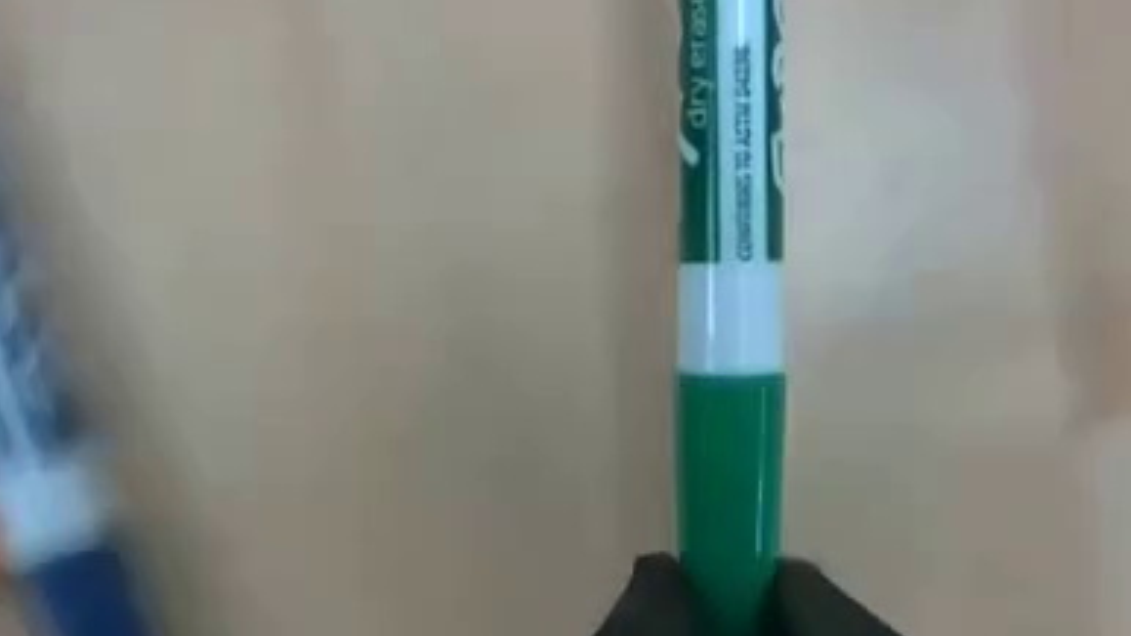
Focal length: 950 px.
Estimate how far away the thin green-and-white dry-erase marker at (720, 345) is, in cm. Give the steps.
Physical span ≈ 1.0 cm
Edge pixels: (681, 345), (783, 345)
Span in pixels = 783 - 681 = 102 px
Distance = focal length × physical span / span in pixels = 950 × 1.0 / 102 = 9.3 cm
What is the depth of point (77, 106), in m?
0.117
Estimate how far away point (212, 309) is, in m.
0.119
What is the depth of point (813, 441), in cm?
12.3
